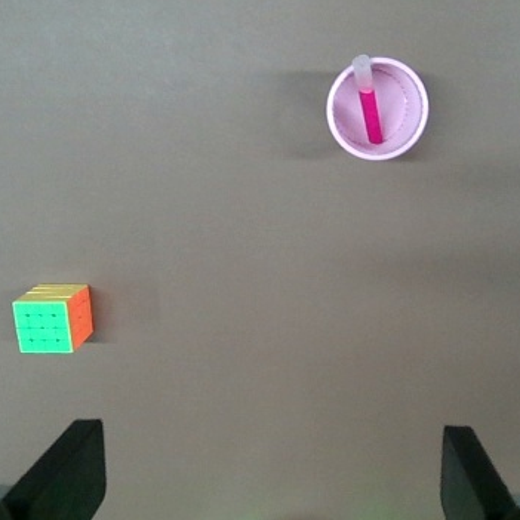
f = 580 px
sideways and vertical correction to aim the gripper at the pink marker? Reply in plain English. 2.2 inches to the right and 7.2 inches up to line up with the pink marker.
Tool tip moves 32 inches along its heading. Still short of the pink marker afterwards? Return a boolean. False
